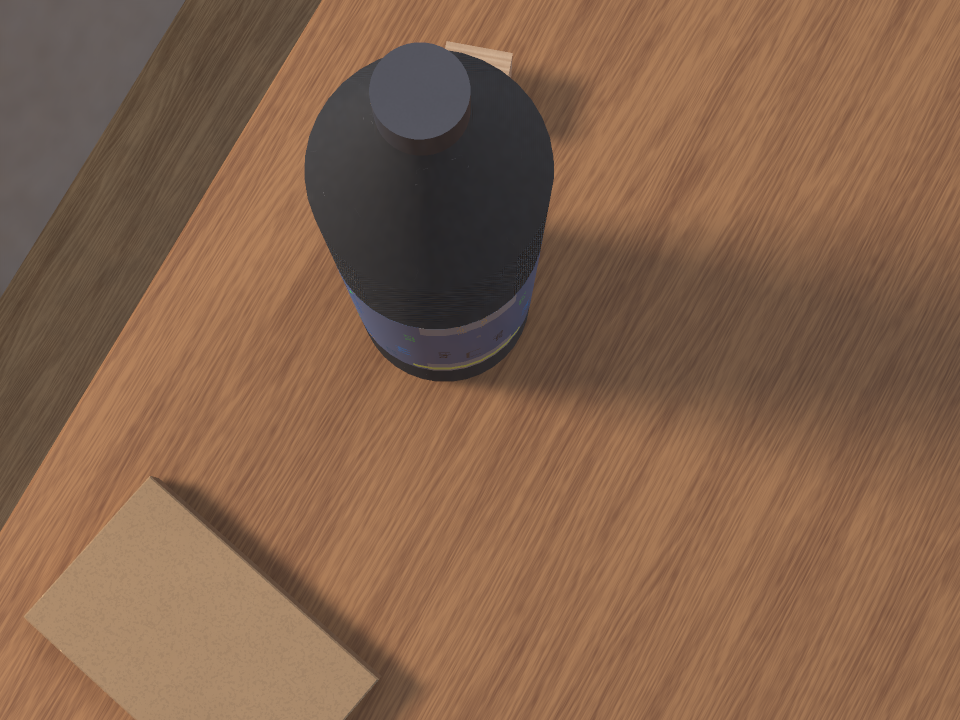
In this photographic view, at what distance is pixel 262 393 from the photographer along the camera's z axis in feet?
2.313

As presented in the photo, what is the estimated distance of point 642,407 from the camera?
0.704 meters

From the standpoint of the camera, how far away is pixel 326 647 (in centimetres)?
66.5

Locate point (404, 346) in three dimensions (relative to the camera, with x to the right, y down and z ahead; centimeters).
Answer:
(-3.4, -0.6, 61.3)

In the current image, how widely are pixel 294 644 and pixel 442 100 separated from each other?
347 millimetres

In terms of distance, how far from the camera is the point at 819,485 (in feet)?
2.291

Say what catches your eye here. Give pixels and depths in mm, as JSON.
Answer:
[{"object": "bottle", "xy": [433, 205], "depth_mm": 442}]

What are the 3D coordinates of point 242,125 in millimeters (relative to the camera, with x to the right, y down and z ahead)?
(-257, -253, 1483)

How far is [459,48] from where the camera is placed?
0.697 m

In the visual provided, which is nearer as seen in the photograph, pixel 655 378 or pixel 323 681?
pixel 323 681

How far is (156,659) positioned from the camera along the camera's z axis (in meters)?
0.664

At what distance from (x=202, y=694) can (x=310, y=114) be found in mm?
302

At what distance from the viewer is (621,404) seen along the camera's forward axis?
704 millimetres

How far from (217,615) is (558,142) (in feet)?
0.980

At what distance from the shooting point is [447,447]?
70.1 centimetres

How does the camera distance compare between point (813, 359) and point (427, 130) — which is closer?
point (427, 130)

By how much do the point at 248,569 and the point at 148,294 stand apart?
15.4 centimetres

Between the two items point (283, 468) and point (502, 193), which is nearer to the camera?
point (502, 193)
